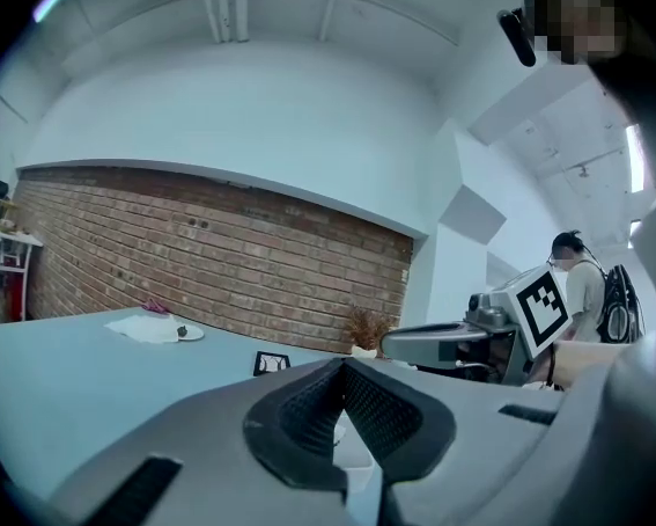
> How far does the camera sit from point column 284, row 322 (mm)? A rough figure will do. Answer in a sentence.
That's 750 mm.
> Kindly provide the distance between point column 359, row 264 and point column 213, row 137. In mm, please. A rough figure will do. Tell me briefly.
roughly 951 mm
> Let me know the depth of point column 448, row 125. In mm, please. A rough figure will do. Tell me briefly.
Estimated at 752 mm.
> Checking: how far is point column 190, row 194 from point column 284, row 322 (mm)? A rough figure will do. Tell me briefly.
Just about 793 mm.
